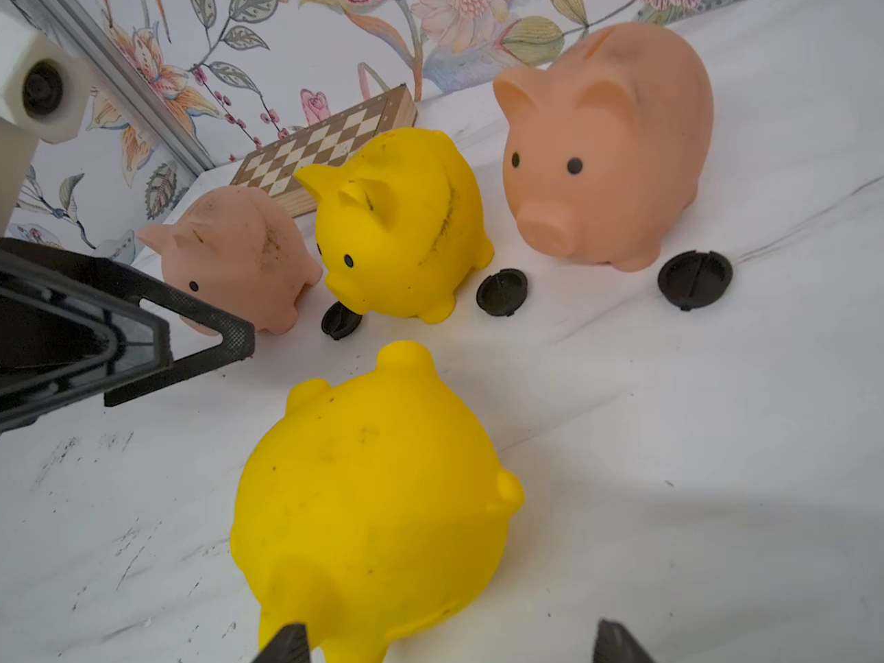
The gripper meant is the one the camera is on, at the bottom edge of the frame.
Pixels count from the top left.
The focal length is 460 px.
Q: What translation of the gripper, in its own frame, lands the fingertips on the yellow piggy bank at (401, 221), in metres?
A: 0.028 m to the left, then 0.052 m up, then 0.211 m forward
